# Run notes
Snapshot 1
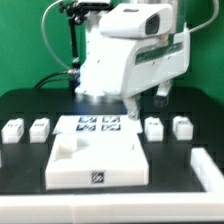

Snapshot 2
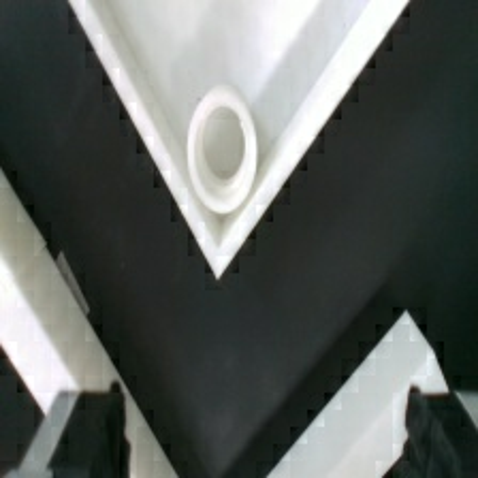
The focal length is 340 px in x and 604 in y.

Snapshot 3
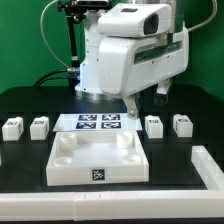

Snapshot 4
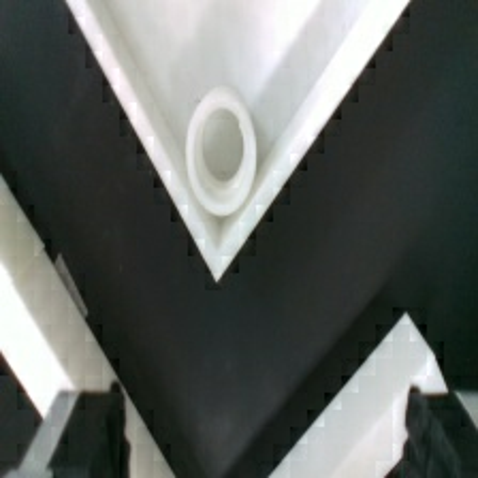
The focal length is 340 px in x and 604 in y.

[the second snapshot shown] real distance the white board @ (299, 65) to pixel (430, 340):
13 cm.
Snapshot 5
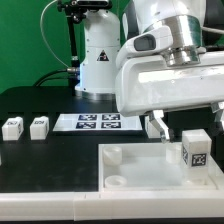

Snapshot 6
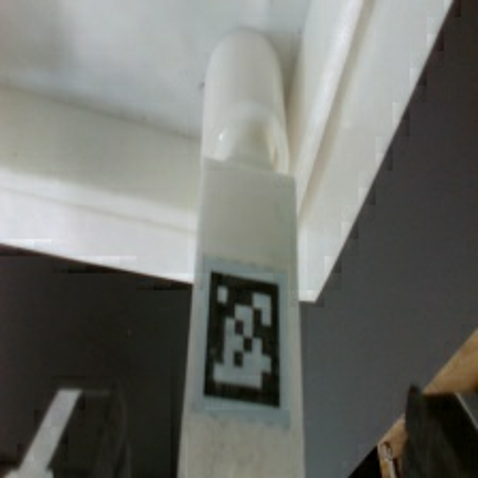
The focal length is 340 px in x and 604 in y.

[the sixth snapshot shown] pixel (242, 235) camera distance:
10 cm.
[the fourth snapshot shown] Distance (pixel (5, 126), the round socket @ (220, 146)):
12 cm.
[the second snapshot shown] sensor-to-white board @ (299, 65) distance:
19 cm.
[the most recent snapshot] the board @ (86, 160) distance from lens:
14 cm.
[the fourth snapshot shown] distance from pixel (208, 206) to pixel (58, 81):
9 cm.
